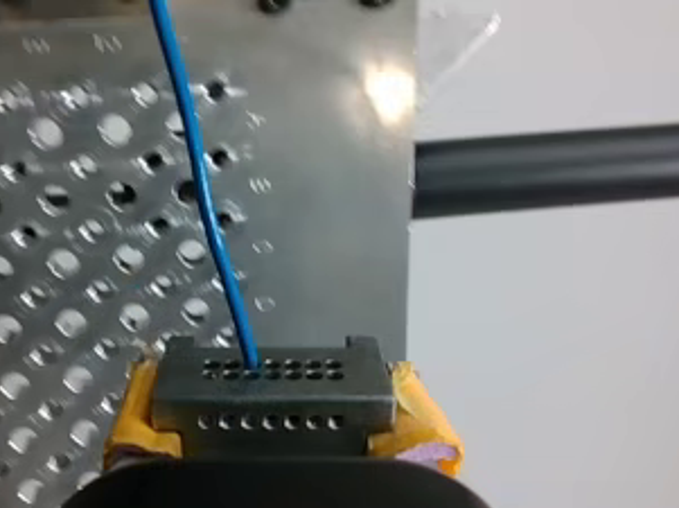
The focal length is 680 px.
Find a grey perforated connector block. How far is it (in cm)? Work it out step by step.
Pixel: (301, 407)
Edge pixels: (154, 399), (393, 396)
Span in pixels = √((393 - 154)² + (399 - 396)²) = 239 px
Real span ≈ 4.0 cm
Distance from the camera = focal length · real span / span in pixels = 680 · 4.0 / 239 = 11.4 cm
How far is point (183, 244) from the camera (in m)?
0.215
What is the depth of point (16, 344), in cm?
21.7
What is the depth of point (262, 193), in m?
0.213
